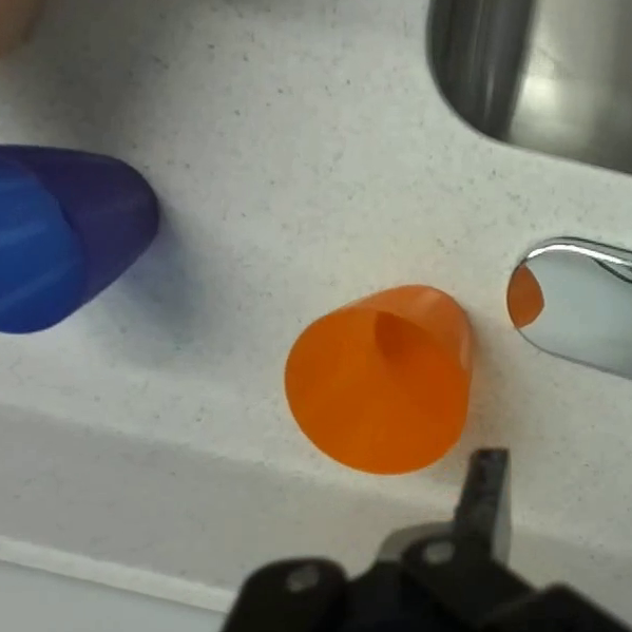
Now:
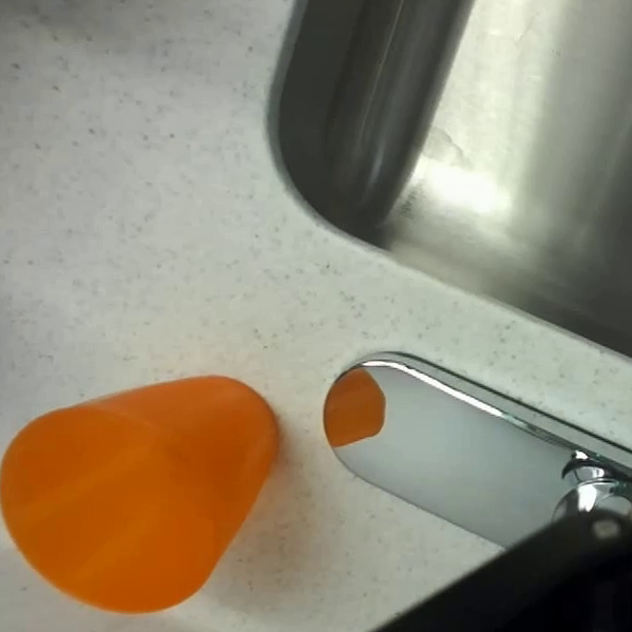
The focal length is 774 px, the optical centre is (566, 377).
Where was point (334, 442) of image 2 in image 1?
[518, 324]
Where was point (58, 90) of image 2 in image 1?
[248, 59]
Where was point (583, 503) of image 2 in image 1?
out of view
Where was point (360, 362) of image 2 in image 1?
[532, 251]
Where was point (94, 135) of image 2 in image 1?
[282, 93]
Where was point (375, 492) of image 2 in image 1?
[556, 364]
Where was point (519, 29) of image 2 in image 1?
out of view
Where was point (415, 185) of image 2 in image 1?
[522, 101]
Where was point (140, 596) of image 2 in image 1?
[405, 461]
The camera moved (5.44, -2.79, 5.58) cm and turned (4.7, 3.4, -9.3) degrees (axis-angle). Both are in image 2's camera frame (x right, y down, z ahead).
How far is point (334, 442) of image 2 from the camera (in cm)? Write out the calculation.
In image 1: (518, 324)
Lens distortion: small
Without the rotation = (518, 324) rotated by (-4.7, -3.4, 9.3) degrees = (476, 376)
Shift in x = 476 - 334 = 142 px
Pixels from centre = 476 - 566 = -90 px
Depth = (focal length * move right - pixels from centre * move ahead) / shift = (774 * 5.44 - (-90) * 5.58) / 142 = (4210.56 - (-502.2)) / 142 = 4712.76 / 142 = 33.2 cm
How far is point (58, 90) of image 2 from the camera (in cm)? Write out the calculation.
In image 1: (248, 59)
Lens distortion: small
Without the rotation = (248, 59) rotated by (-4.7, -3.4, 9.3) degrees = (255, 74)
Shift in x = 255 - 58 = 197 px
Pixels from centre = 255 - 566 = -311 px
Depth = (focal length * move right - pixels from centre * move ahead) / shift = (774 * 5.44 - (-311) * 5.58) / 197 = (4210.56 - (-1735.38)) / 197 = 5945.94 / 197 = 30.2 cm
